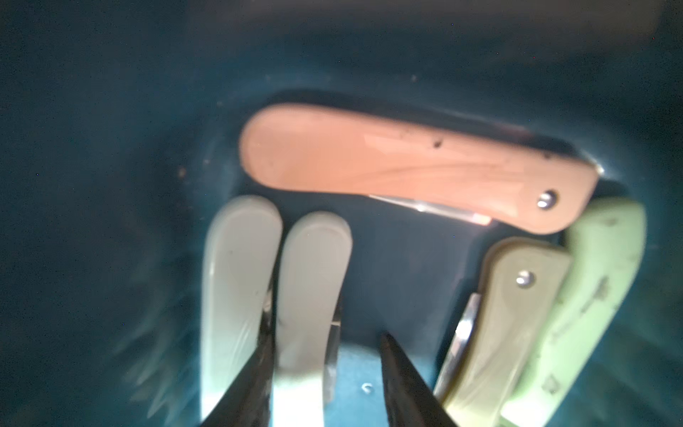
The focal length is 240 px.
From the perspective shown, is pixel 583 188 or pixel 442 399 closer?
pixel 583 188

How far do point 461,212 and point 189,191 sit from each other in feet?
0.287

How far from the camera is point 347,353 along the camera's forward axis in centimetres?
9.8

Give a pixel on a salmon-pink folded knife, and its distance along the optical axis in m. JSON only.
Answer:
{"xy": [407, 167], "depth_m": 0.067}

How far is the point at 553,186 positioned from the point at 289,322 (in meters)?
0.088

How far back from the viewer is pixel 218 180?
78mm

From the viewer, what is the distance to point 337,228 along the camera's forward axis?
0.075 meters

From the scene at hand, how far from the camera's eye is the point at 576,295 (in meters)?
0.076

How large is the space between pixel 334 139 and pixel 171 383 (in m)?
0.102

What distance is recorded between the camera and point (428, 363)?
0.317 ft

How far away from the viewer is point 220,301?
8.2 cm

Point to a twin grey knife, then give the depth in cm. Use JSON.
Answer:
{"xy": [240, 277], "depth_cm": 8.0}

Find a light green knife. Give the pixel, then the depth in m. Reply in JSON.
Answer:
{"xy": [591, 295], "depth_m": 0.075}

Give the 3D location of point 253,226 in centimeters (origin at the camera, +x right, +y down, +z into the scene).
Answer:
(-2.5, 0.4, 7.6)

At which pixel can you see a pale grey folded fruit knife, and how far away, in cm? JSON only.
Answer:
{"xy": [314, 265], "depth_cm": 7.7}

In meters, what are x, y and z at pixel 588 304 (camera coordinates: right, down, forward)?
(0.081, 0.027, 0.075)

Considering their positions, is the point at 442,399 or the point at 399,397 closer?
the point at 399,397

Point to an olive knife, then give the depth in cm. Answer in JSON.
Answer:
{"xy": [509, 314], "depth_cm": 8.3}

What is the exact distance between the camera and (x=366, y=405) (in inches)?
4.17

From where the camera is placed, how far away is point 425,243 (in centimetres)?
8.3
